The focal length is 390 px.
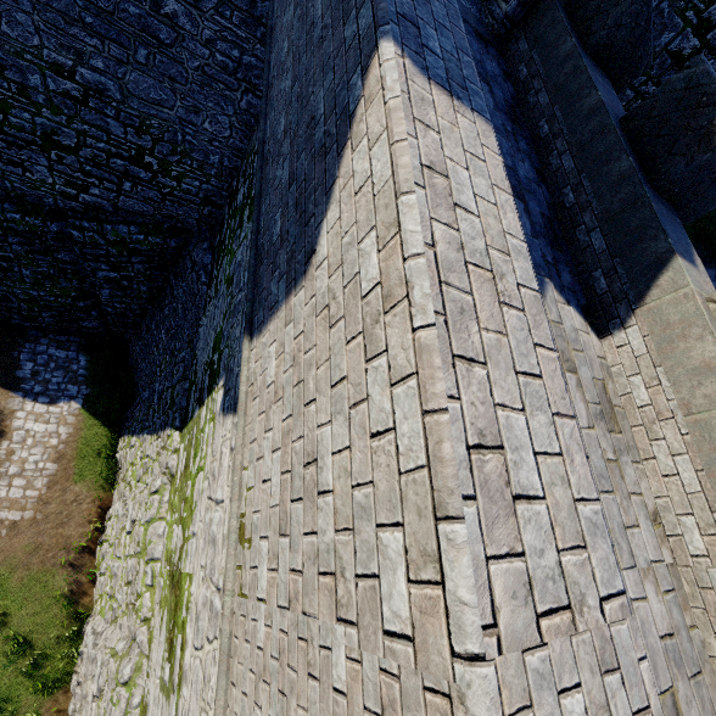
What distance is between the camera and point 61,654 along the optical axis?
11385 mm

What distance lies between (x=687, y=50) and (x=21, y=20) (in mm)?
12900

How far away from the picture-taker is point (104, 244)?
11567mm

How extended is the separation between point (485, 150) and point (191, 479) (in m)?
7.87

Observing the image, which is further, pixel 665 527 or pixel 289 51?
pixel 289 51

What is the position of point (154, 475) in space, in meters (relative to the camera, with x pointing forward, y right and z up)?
(10.95, -5.74, -3.31)

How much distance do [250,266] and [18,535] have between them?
533 inches

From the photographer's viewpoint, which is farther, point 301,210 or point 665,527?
point 665,527

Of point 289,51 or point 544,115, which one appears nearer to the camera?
point 289,51

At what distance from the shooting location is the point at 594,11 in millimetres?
6268

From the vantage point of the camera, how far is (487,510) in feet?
4.57

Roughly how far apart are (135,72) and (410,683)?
10686 mm

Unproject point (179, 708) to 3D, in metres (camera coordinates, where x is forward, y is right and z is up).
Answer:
(5.64, -2.62, -5.14)

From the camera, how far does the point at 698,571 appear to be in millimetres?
3709

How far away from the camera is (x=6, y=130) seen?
898 centimetres

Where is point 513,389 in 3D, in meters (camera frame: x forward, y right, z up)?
(1.76, 0.71, -0.14)

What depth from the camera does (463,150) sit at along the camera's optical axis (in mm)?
2459

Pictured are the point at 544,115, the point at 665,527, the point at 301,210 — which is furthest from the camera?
the point at 544,115

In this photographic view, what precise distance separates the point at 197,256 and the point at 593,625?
12.1 meters

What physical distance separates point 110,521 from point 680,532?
14.9 metres

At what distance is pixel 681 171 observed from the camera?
4801 mm

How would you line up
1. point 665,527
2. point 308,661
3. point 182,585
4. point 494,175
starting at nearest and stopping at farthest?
point 308,661, point 494,175, point 665,527, point 182,585

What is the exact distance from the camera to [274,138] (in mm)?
4753
